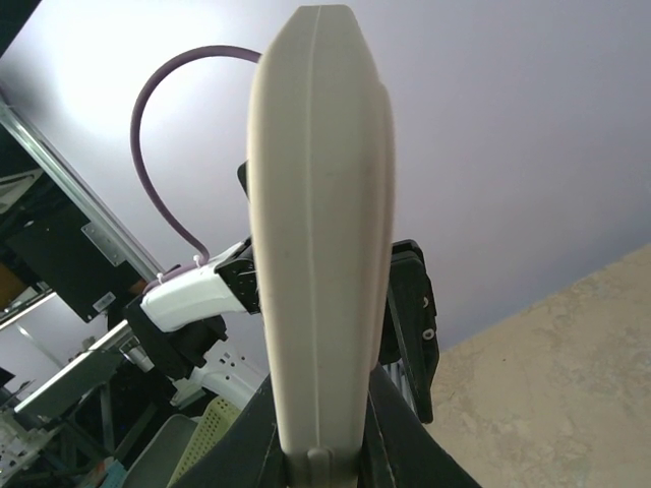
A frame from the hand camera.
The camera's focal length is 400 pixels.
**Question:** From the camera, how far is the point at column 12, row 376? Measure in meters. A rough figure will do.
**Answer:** It's about 3.09 m away.

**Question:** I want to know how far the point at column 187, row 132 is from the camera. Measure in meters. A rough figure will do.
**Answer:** The depth is 0.72 m.

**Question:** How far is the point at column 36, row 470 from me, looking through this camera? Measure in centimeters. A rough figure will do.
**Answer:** It's 262 cm away.

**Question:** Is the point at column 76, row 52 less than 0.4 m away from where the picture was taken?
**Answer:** No

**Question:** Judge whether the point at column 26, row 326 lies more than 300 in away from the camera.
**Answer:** No

